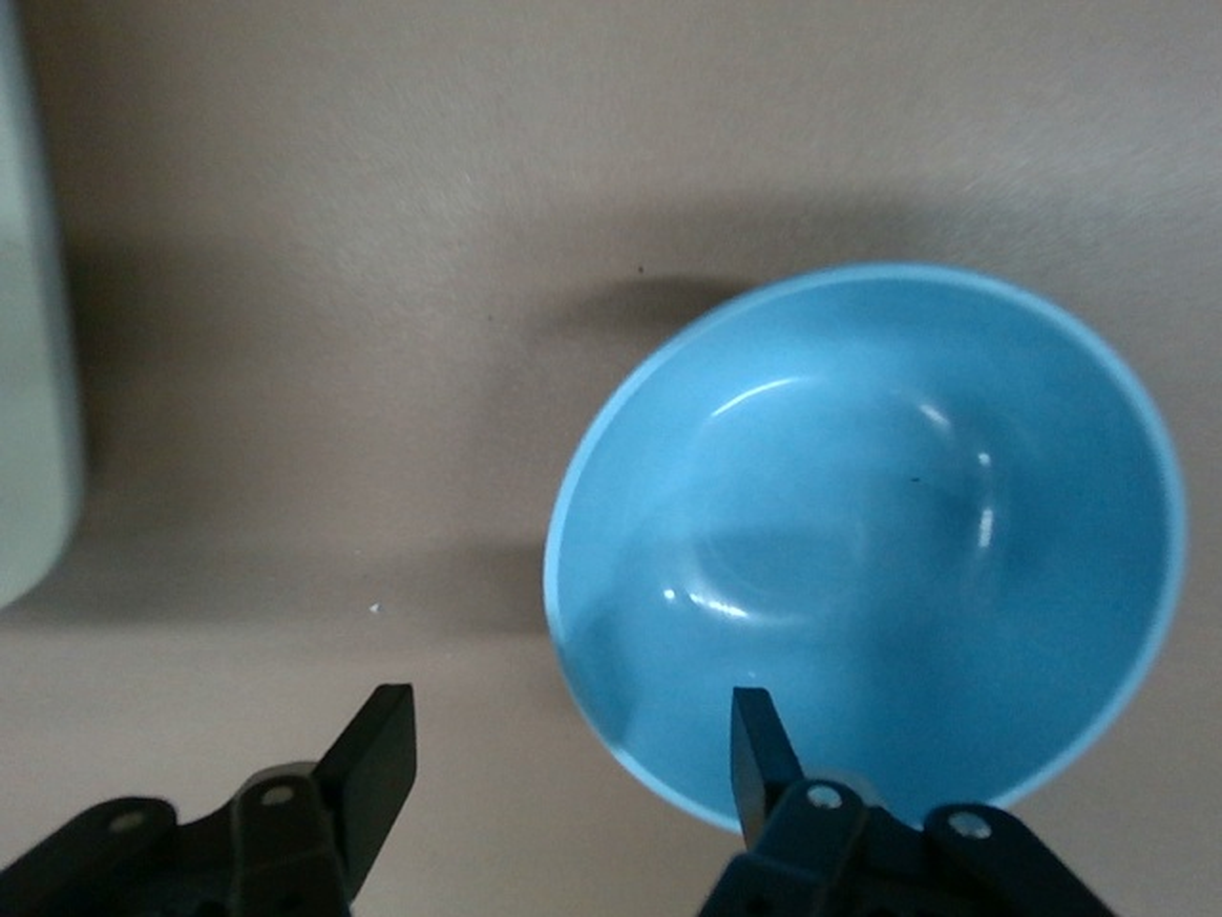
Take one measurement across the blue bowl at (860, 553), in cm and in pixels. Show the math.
Real size: about 13.7 cm
Opposite edges: (547, 552), (1185, 539)
Apparent size = sqrt((1185 - 547)^2 + (552 - 539)^2) = 638 px
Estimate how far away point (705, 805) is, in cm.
16.4
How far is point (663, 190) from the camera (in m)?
0.182
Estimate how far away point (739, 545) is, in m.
0.201
